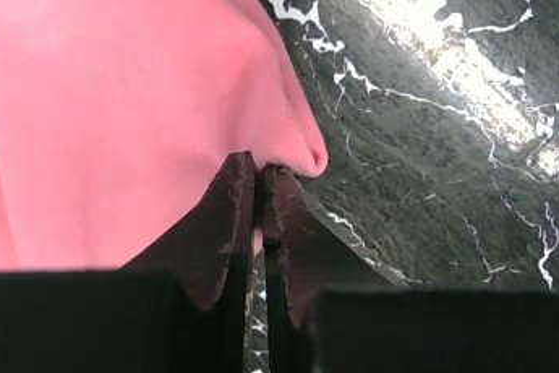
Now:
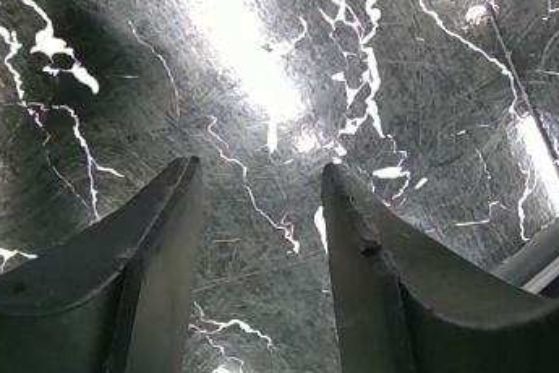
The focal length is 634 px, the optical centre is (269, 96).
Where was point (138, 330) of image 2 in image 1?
on the gripper
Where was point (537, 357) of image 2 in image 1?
on the gripper
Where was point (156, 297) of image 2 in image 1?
on the gripper
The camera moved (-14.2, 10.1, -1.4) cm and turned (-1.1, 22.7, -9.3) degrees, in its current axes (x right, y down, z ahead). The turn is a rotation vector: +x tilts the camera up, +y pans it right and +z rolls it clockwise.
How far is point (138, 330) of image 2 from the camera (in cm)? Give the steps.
Match in image 1: it moves with the camera, so can't triangulate
Depth by eye ≈ 8.3 cm
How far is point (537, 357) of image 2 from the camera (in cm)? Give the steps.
Match in image 1: it moves with the camera, so can't triangulate
Depth by eye ≈ 4.2 cm
